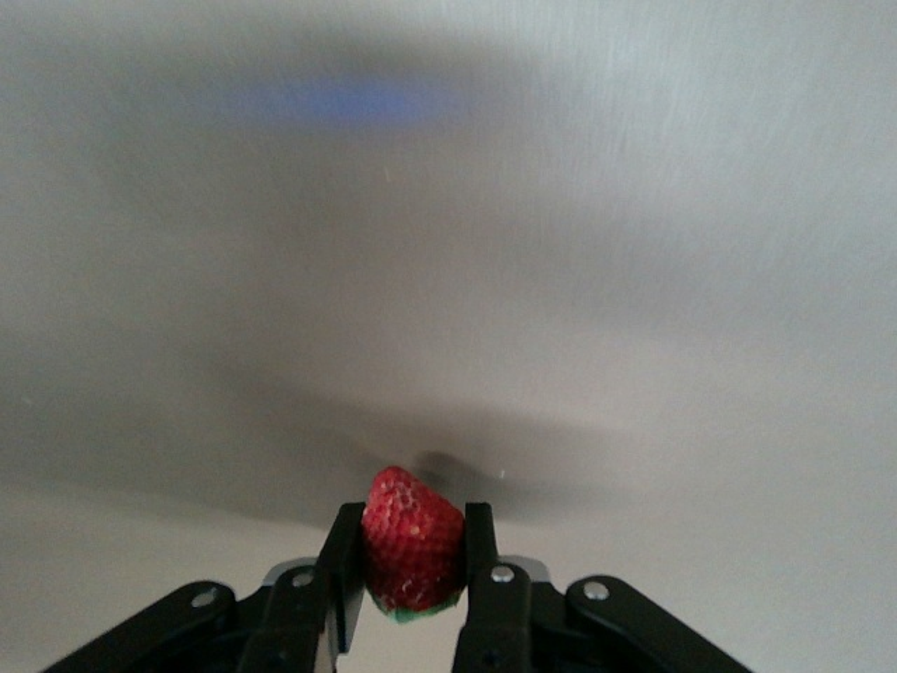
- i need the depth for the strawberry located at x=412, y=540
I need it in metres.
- About 0.137 m
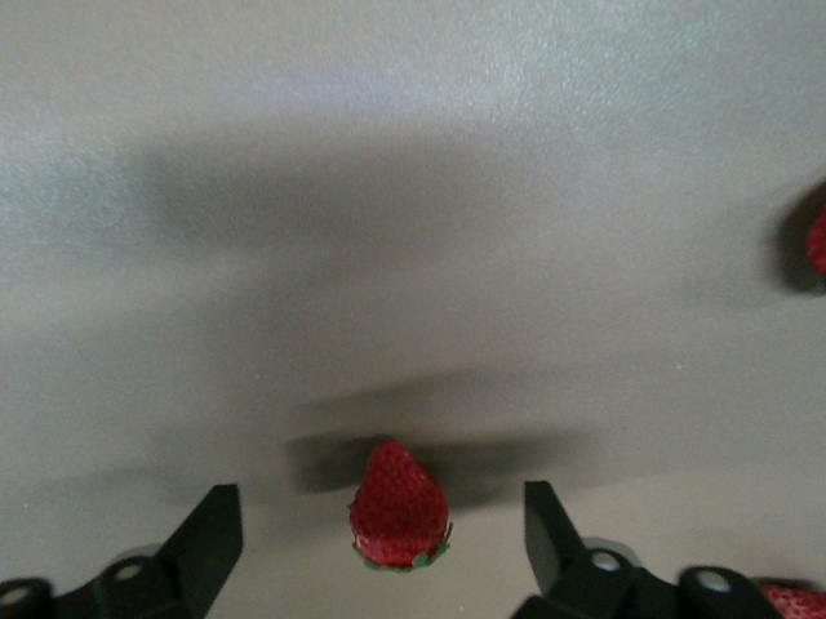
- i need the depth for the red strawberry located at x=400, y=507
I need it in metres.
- About 0.149 m
